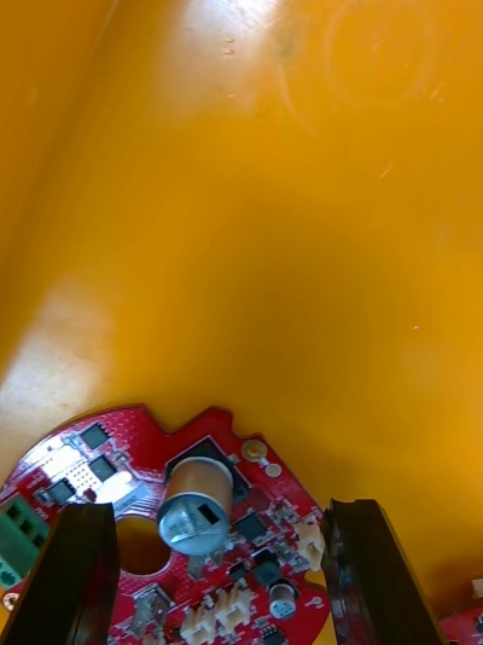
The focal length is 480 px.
1. Please tell me the depth of pixel 315,470 as seen from the camera.
a) 0.060 m b) 0.129 m c) 0.028 m d) 0.013 m
b) 0.129 m
2. Depth-wise, pixel 295,557 or pixel 472,51: which comes first?
a) pixel 472,51 b) pixel 295,557
a) pixel 472,51
3. how far away is pixel 46,414 from the camera in this shot
a) 0.119 m b) 0.068 m
a) 0.119 m
4. What distance is pixel 150,356 from the camera at?
a) 0.201 m b) 0.355 m c) 0.114 m
c) 0.114 m
